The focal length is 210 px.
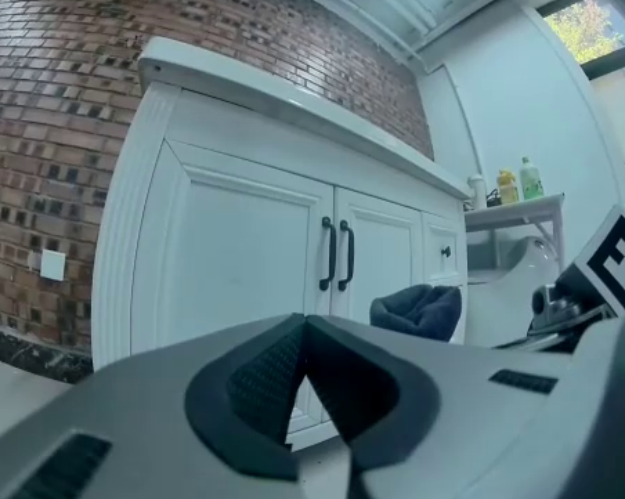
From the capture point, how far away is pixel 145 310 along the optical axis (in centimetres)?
22.1

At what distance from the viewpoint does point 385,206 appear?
46.5cm

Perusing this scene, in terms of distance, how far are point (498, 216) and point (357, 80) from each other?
1.268m

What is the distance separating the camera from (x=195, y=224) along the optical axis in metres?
0.259

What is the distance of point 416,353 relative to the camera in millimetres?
74

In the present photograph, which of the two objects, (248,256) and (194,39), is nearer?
(248,256)

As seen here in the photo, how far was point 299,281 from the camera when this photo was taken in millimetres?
347

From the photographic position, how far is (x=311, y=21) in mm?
973

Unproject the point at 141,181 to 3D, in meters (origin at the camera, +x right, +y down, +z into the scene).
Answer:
(-0.223, -0.080, 0.214)

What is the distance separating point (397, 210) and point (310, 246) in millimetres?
266

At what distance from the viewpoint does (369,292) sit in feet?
1.420

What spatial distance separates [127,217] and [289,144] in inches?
10.89

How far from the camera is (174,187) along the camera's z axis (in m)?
0.239

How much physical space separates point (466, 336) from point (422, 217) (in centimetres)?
79.6

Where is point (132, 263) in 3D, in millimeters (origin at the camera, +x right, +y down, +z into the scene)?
(-221, 26, 211)

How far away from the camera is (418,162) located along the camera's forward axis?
494mm

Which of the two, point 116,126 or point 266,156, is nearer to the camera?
point 266,156

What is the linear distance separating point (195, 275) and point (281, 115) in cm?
29.4

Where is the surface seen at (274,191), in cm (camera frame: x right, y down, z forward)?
(-6.1, -9.3, 32.1)

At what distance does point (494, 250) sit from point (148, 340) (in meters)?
1.764

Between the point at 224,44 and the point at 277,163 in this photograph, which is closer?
the point at 277,163

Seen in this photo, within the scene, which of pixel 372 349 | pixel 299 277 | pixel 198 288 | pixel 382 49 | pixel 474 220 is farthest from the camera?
pixel 382 49

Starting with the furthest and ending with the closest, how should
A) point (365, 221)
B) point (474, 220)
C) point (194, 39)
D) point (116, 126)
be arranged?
point (474, 220) > point (194, 39) > point (116, 126) > point (365, 221)
